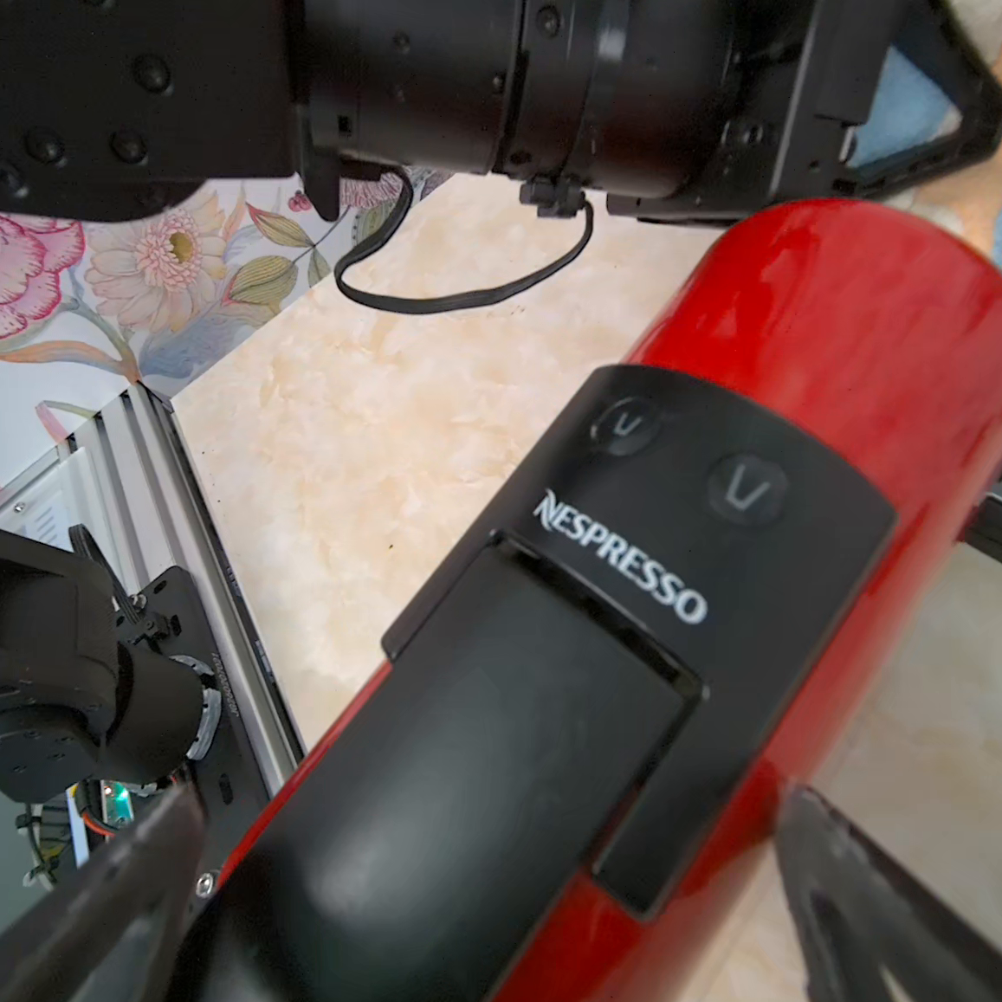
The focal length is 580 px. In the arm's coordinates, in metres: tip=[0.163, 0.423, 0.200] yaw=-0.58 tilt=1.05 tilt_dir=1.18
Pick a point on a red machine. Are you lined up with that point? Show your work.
Red machine: pixel (493, 871)
Going straight down, the gripper lands at: (492, 829)
Offset right in the image ≈ 0.004 m
Offset up in the image ≈ -0.006 m
Image right, in the arm's axes = (cos(yaw), sin(yaw)) = (cos(-0.58), sin(-0.58)) = (0.836, -0.548)
Image up, in the arm's axes = (-sin(yaw), cos(yaw)) = (0.548, 0.836)
Move = offset right * image right + offset up * image up = 0.004 * (0.836, -0.548) + (-0.006) * (0.548, 0.836) = (0.000, -0.007) m
New position = tip + move = (0.163, 0.423) + (0.000, -0.007) = (0.163, 0.416) m
Length of the move = sqrt(0.000^2 + (-0.007)^2) = 0.007 m
Lined up (within 0.02 m)? 0.007 < 0.02, so yes
